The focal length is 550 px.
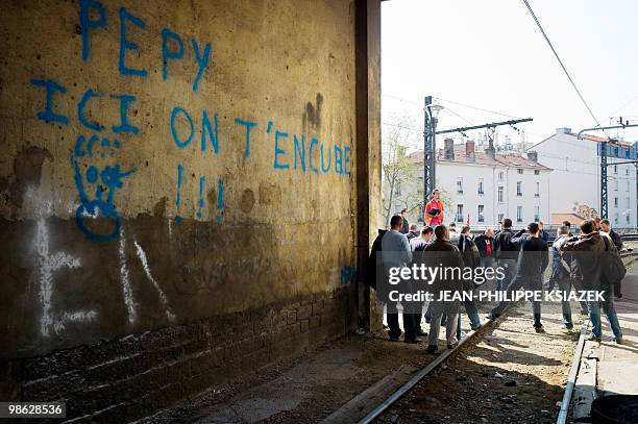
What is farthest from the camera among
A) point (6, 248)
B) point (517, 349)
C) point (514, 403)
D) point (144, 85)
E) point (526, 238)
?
point (526, 238)

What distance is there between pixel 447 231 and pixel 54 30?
5.90m

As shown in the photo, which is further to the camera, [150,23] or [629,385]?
[629,385]

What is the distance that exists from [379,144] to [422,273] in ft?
8.33

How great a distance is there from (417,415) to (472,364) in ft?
8.12

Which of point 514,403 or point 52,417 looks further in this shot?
point 514,403

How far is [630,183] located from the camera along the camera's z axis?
236 feet

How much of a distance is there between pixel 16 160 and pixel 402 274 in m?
6.13

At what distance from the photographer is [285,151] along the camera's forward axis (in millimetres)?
7242

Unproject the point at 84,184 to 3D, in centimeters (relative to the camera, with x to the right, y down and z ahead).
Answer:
(-189, -22, 443)

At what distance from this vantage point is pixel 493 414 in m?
5.77

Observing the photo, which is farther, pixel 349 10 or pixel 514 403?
pixel 349 10

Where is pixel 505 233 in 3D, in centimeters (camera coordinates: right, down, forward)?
(432, 51, 1271)

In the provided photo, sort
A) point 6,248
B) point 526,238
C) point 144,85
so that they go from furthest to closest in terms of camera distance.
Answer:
point 526,238 > point 144,85 > point 6,248

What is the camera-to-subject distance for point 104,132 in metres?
4.61

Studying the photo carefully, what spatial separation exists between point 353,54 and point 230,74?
362 cm

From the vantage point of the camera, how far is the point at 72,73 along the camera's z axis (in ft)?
14.1

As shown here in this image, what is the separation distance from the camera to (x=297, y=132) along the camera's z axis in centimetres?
752

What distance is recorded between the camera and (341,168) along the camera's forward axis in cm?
884

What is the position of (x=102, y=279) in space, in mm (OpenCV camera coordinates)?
(-1805, 565, 4570)

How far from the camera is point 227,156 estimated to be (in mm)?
6086

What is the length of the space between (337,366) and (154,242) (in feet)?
10.7

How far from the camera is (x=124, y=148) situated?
189 inches
